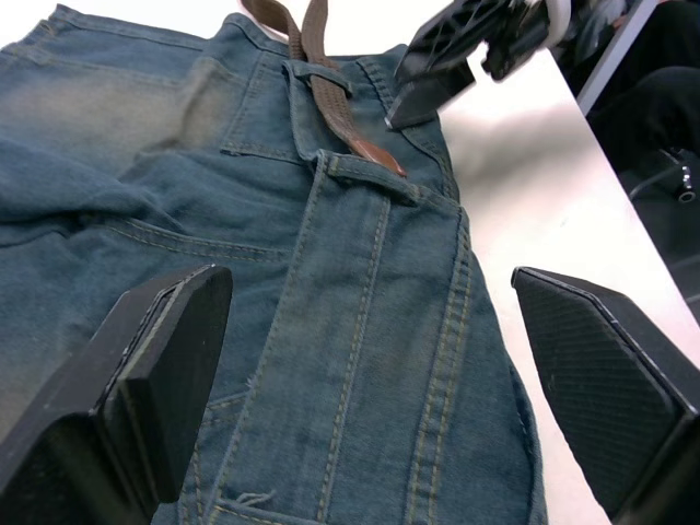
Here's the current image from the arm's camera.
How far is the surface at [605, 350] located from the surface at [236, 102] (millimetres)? 305 millimetres
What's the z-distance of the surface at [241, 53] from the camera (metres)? 0.342 metres
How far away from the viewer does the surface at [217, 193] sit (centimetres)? 25.2 centimetres
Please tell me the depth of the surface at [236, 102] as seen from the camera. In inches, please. 12.4 inches
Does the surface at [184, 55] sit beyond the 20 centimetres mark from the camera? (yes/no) yes
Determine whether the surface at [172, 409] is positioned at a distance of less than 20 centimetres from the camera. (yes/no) yes
